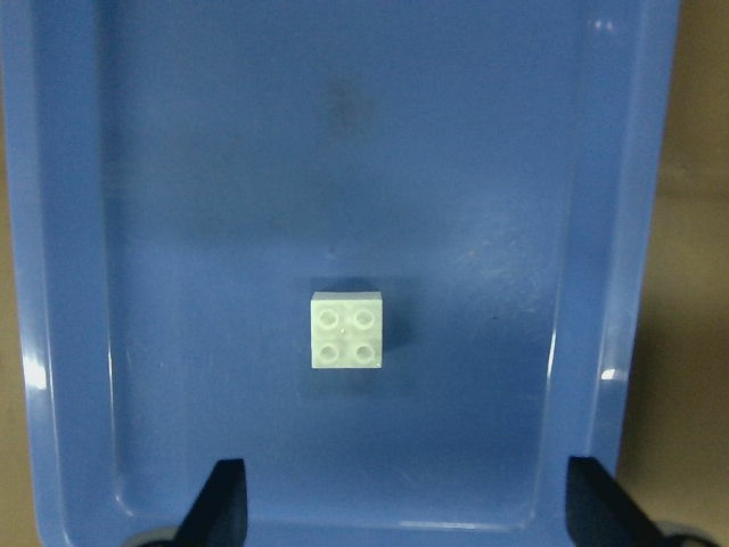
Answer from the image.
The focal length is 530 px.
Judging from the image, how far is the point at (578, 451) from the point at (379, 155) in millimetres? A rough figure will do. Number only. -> 169
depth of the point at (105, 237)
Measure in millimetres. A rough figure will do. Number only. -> 253
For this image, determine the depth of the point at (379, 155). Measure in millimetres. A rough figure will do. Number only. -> 247
